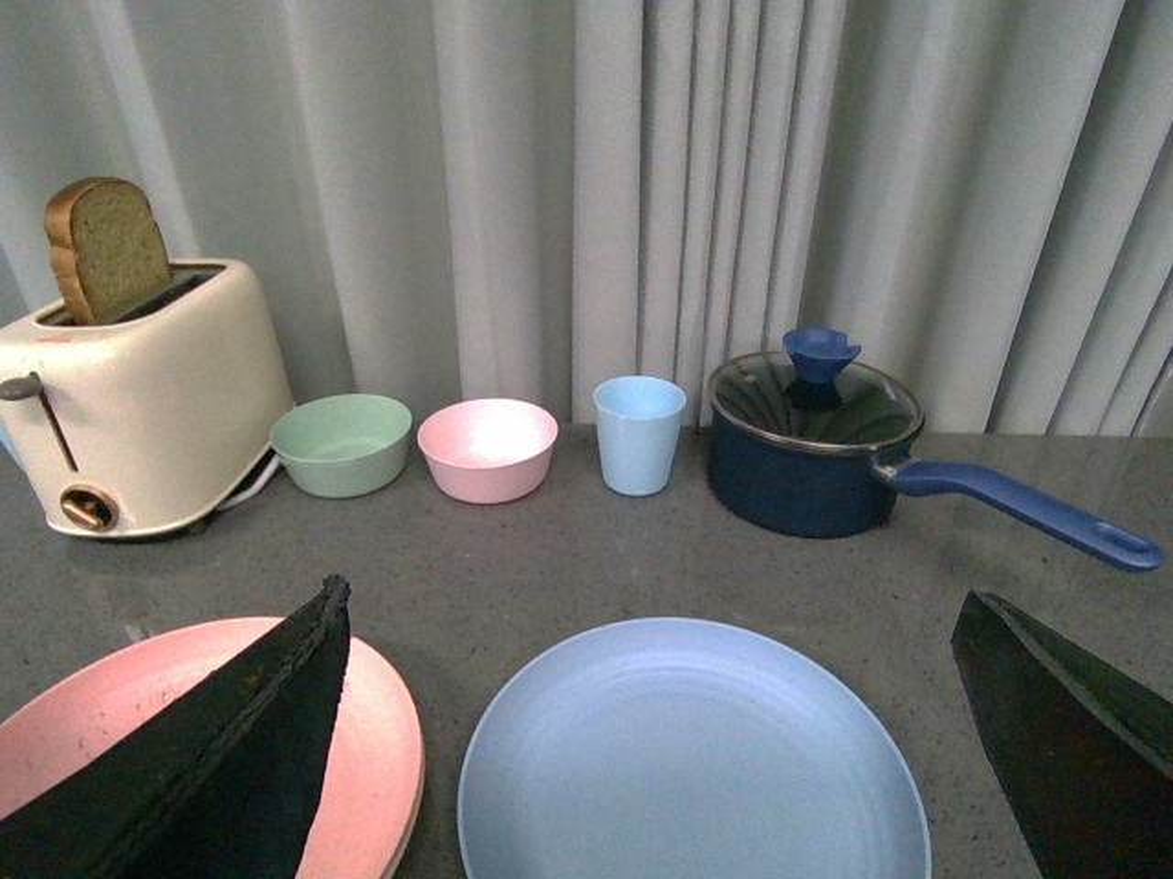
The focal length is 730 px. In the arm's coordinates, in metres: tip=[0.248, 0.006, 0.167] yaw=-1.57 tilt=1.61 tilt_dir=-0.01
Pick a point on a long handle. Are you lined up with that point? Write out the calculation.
Long handle: pixel (1113, 544)
Going straight down, the gripper lands: below the image
Gap right in the image ≈ 0.286 m
Gap up in the image ≈ 0.259 m
Image right, in the arm's axes = (cos(yaw), sin(yaw)) = (cos(-1.57), sin(-1.57)) = (0.001, -1.000)
Image up, in the arm's axes = (-sin(yaw), cos(yaw)) = (1.000, 0.001)
Move = gap right × image right + gap up × image up = 0.286 × (0.001, -1.000) + 0.259 × (1.000, 0.001) = (0.259, -0.286) m
Target = tip + move = (0.248, 0.006) + (0.259, -0.286) = (0.507, -0.280) m
Distance to move = √(0.259² + (-0.286)²) = 0.386 m
Lined up (within 0.02 m)? 0.386 ≥ 0.02, so no
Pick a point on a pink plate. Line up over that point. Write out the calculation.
Pink plate: pixel (372, 788)
Going straight down, the gripper lands: below the image
Gap right in the image ≈ -0.122 m
Gap up in the image ≈ 0.165 m
Image right, in the arm's axes = (cos(yaw), sin(yaw)) = (cos(-1.57), sin(-1.57)) = (0.001, -1.000)
Image up, in the arm's axes = (-sin(yaw), cos(yaw)) = (1.000, 0.001)
Move = gap right × image right + gap up × image up = -0.122 × (0.001, -1.000) + 0.165 × (1.000, 0.001) = (0.165, 0.122) m
Target = tip + move = (0.248, 0.006) + (0.165, 0.122) = (0.413, 0.128) m
Distance to move = √(0.165² + 0.122²) = 0.205 m
Already lined up (within 0.02 m)? 0.205 ≥ 0.02, so no
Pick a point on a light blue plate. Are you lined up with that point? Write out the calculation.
Light blue plate: pixel (657, 749)
Going straight down, the gripper lands: below the image
Gap right in the image ≈ 0.023 m
Gap up in the image ≈ 0.196 m
Image right, in the arm's axes = (cos(yaw), sin(yaw)) = (cos(-1.57), sin(-1.57)) = (0.001, -1.000)
Image up, in the arm's axes = (-sin(yaw), cos(yaw)) = (1.000, 0.001)
Move = gap right × image right + gap up × image up = 0.023 × (0.001, -1.000) + 0.196 × (1.000, 0.001) = (0.196, -0.023) m
Target = tip + move = (0.248, 0.006) + (0.196, -0.023) = (0.444, -0.017) m
Distance to move = √(0.196² + (-0.023)²) = 0.197 m
Lined up (within 0.02 m)? 0.197 ≥ 0.02, so no
